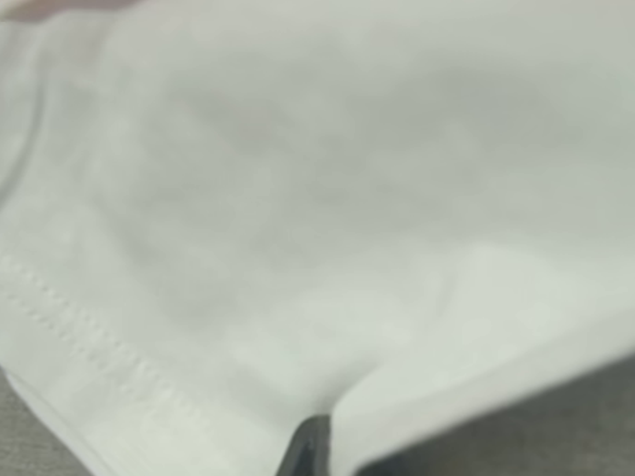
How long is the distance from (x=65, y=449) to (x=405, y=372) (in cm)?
7.7

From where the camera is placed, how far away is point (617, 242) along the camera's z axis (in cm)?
7.4

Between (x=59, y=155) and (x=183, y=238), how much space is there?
0.090ft

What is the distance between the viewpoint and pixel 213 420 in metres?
0.102

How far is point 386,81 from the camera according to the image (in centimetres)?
8.4

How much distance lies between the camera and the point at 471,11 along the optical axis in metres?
0.079

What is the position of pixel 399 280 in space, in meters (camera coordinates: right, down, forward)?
(0.011, 0.006, 0.088)

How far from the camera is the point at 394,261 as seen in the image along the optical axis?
89 millimetres

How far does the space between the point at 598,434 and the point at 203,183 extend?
6.2 centimetres

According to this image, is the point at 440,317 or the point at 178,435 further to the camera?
the point at 178,435

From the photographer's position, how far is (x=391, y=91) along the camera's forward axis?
3.29 inches

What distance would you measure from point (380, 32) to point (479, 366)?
4.1 cm

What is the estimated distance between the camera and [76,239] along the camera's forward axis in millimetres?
114

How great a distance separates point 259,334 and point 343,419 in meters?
0.020

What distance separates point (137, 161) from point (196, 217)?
1.3cm

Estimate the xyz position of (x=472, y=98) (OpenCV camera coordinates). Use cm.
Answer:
(1.7, -1.5, 8.0)

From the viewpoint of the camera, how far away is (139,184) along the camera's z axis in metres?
0.106

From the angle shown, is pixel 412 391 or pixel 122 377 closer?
pixel 412 391

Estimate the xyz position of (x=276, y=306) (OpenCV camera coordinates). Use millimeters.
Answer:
(-6, 10, 97)

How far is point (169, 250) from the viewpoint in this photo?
105mm
